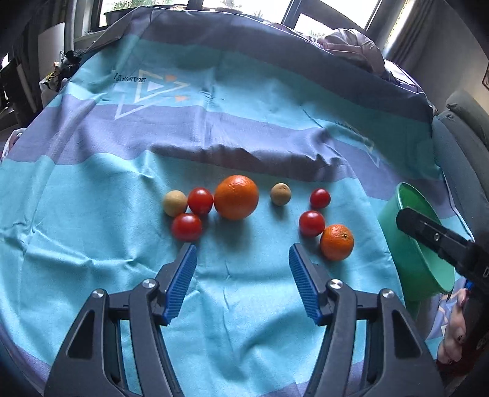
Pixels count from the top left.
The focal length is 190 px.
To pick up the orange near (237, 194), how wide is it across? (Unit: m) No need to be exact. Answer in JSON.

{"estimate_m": 0.04}

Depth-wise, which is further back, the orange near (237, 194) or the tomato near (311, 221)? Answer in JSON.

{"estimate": "tomato"}

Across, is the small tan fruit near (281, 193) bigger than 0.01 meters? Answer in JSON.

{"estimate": true}

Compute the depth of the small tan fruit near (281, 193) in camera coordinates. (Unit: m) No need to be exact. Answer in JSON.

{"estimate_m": 0.22}

